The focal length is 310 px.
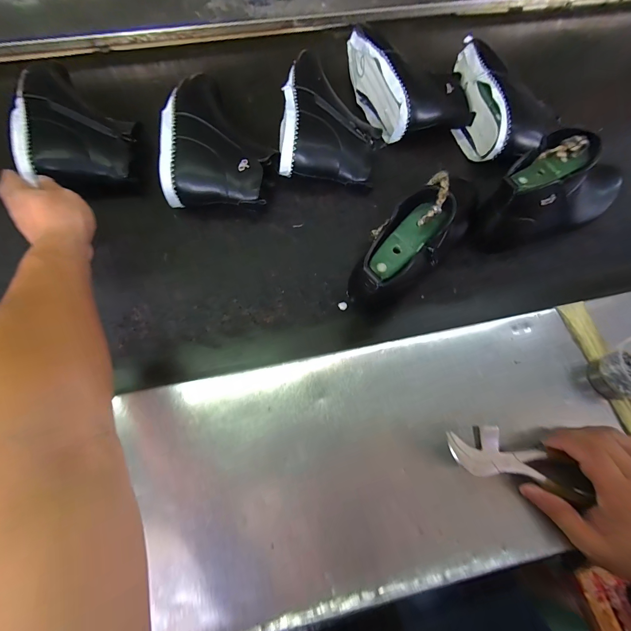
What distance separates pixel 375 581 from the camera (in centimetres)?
27.3

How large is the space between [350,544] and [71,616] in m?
0.22

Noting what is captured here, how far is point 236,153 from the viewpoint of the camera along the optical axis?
43.7cm

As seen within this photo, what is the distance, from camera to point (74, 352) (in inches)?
9.28

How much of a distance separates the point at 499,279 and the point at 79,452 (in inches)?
19.55

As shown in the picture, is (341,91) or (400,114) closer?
(400,114)

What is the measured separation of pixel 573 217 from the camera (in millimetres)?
428

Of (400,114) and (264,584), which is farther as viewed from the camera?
(400,114)

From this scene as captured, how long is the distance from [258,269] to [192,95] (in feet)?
0.98

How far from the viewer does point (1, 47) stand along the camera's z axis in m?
0.57

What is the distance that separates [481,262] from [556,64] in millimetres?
599

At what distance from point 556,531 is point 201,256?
0.51 m

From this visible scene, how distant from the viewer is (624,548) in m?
0.25

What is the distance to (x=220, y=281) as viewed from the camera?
1.428 feet

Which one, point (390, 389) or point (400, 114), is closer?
point (390, 389)

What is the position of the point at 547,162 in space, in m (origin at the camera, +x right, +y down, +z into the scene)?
(0.275, -0.181, 0.364)

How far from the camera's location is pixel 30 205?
0.33 metres

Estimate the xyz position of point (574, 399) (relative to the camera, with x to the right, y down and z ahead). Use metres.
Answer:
(0.285, 0.093, 0.339)

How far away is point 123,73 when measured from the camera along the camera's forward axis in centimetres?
64.3

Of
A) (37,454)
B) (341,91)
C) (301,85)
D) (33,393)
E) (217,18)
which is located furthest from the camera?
(341,91)

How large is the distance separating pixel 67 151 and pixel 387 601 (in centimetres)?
65.9

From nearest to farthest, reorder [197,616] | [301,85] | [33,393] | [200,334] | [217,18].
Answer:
[33,393] < [197,616] < [200,334] < [301,85] < [217,18]

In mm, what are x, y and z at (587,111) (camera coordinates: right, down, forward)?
(557, -418, 631)
